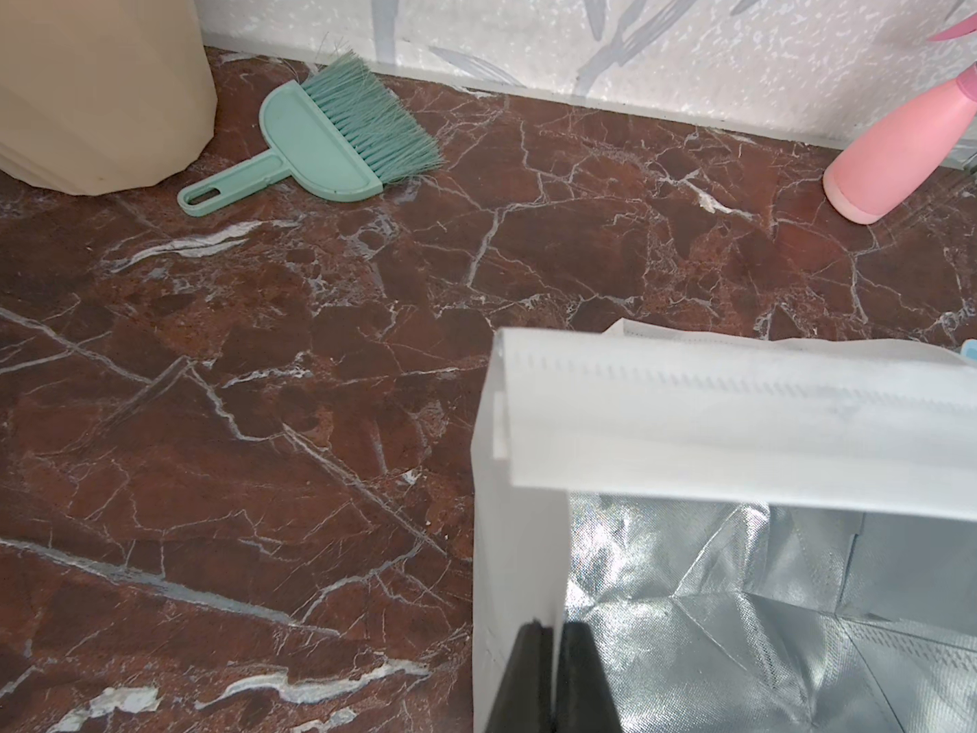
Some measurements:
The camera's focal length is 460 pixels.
<question>Shift the hand to face the green brush near column 345, row 138: how much over and up or down? Answer in a sentence.</question>
<answer>Along its own axes, the gripper should go toward the green brush near column 345, row 138 by 7 inches left and 3 inches up.</answer>
<question>Along the approach direction, how far is the green brush near column 345, row 138 past the fingertips? Answer in a sentence.</question>
<answer>The green brush near column 345, row 138 lies ahead of the gripper tips, along the gripper axis, by 15 inches.</answer>
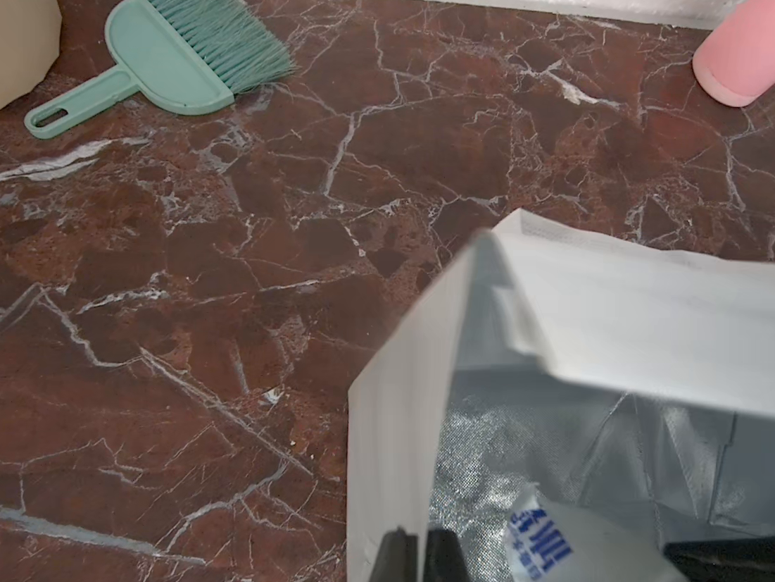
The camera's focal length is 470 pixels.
<question>Shift the hand to face the green brush near column 191, row 47: how much over and up or down? Answer in a sentence.</question>
<answer>Along its own axes, the gripper should go toward the green brush near column 191, row 47 by 7 inches left and 3 inches up.</answer>
<question>Along the approach direction, how far is the green brush near column 191, row 47 past the fingertips? Answer in a sentence.</question>
<answer>The green brush near column 191, row 47 lies ahead of the gripper tips, along the gripper axis, by 15 inches.</answer>
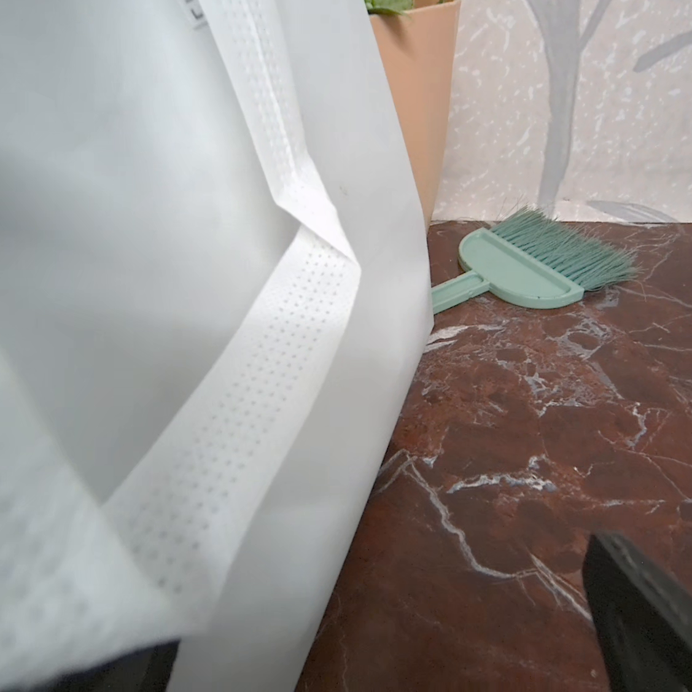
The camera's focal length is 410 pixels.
<question>Shift the hand to face the flower pot near column 415, row 38: how much over and up or down? Answer in a sentence.</question>
<answer>Along its own axes, the gripper should go toward the flower pot near column 415, row 38 by 1 inch right and 5 inches up.</answer>
<question>Along the approach direction, how far is the flower pot near column 415, row 38 past the fingertips? Answer in a sentence.</question>
<answer>The flower pot near column 415, row 38 lies ahead of the gripper tips, along the gripper axis, by 8 inches.</answer>
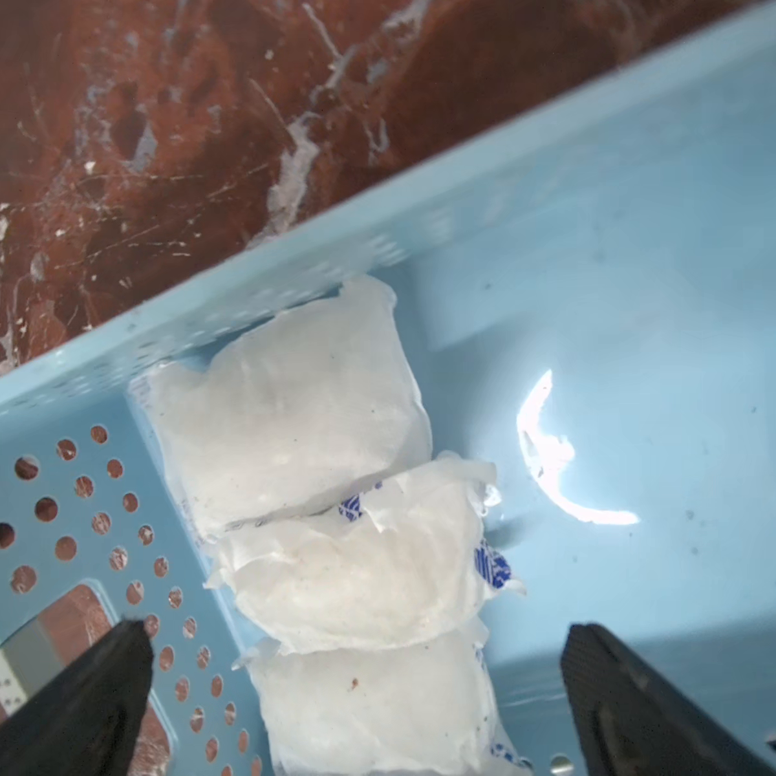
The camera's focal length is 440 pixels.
<question>Shift the hand to face the white ice pack near column 282, row 429: how much over and up or down? Answer in a sentence.</question>
<answer>Along its own axes, the gripper should go toward the white ice pack near column 282, row 429 by 1 inch left and 1 inch up.</answer>
<question>Along the approach direction, how far is the blue tray near column 687, row 284 past the fingertips? Answer in a sentence.</question>
<answer>The blue tray near column 687, row 284 lies ahead of the gripper tips, along the gripper axis, by 3 inches.</answer>
